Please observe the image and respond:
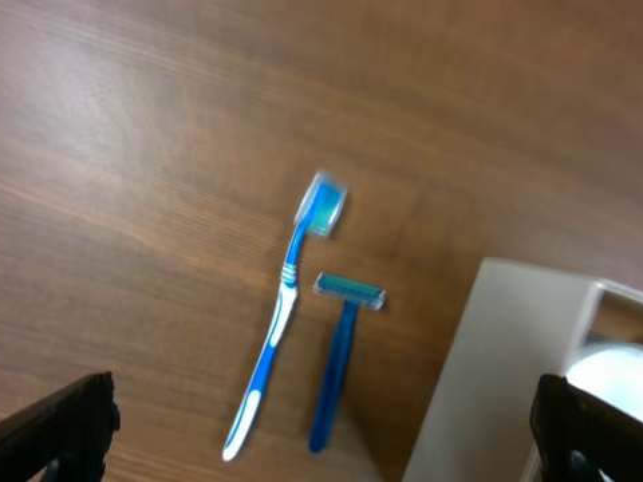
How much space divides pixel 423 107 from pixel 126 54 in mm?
186

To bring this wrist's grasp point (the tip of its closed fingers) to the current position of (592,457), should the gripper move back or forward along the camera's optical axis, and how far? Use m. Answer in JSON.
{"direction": "back", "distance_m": 0.021}

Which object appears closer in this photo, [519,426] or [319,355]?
[519,426]

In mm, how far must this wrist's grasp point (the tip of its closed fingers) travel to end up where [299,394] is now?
201

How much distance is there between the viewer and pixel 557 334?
0.205 meters

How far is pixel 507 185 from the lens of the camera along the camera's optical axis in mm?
294

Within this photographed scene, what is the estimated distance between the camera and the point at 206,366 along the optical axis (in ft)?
0.901

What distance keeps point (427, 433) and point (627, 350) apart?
0.132 metres

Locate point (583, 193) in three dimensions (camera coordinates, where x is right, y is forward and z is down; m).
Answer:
(0.185, 0.302, -0.034)

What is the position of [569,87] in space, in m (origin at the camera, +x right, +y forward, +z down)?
(0.172, 0.296, -0.106)

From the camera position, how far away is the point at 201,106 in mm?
265

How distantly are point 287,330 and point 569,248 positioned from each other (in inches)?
8.10

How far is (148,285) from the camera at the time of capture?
267mm

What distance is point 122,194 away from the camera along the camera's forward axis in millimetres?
262

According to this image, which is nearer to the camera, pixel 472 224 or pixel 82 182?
pixel 82 182

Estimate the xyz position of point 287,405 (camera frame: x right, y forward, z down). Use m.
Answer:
(-0.022, 0.283, 0.107)

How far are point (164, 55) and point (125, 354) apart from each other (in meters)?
0.182

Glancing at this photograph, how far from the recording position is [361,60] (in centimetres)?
27.6

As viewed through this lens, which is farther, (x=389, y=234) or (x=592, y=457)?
(x=389, y=234)

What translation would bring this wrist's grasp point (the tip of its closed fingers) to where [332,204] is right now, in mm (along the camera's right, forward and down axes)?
(7, 182, -57)

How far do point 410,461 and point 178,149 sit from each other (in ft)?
0.843

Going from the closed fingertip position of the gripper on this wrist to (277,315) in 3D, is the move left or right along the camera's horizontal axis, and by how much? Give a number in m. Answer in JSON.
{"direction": "left", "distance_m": 0.028}

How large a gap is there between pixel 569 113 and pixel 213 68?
0.241m

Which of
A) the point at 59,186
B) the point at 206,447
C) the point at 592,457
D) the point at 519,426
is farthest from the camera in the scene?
the point at 206,447

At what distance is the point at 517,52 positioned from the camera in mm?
289

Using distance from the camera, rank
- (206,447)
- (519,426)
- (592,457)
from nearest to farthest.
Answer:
(592,457)
(519,426)
(206,447)

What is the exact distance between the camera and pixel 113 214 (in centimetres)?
26.2
